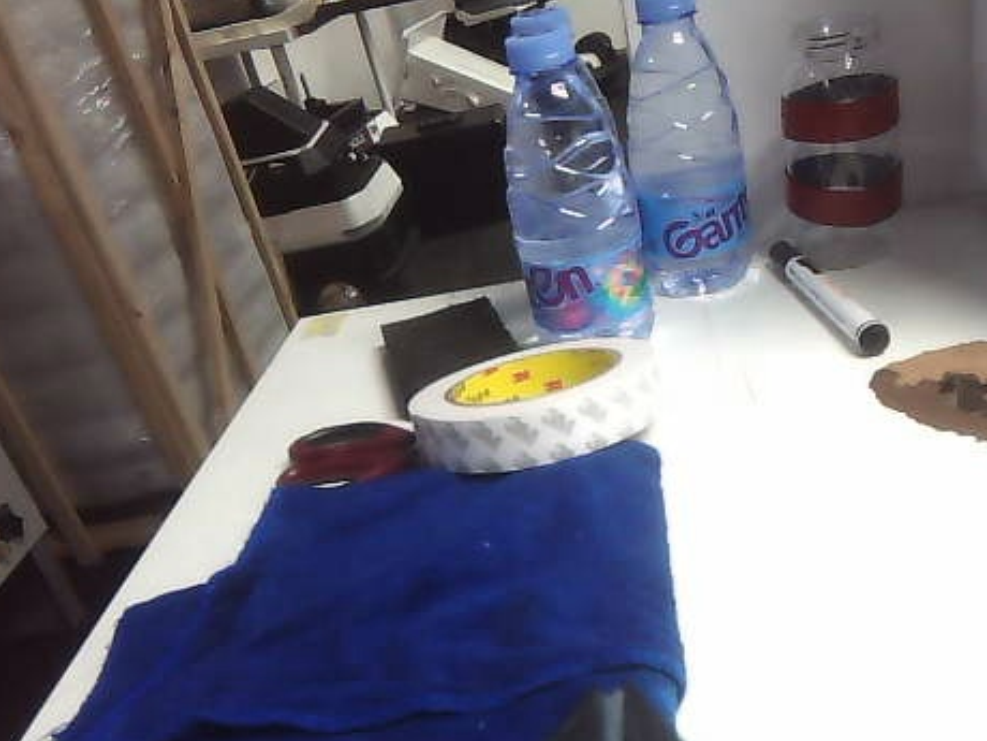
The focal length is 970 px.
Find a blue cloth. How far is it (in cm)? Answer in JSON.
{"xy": [299, 722], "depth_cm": 32.9}
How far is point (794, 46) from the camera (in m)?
0.589
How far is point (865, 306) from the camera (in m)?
0.537
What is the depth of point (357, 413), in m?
0.545
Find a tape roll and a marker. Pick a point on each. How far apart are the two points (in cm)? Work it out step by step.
Tape roll: at (546, 404), depth ≈ 41.6 cm
Marker: at (865, 333), depth ≈ 48.7 cm
Offset in the image plane ≈ 16.1 cm
Depth offset = 48.7 − 41.6 = 7.1 cm
Straight-line distance = √(offset in the image plane² + depth offset²) = √(16.1² + 7.1²) = 17.6 cm
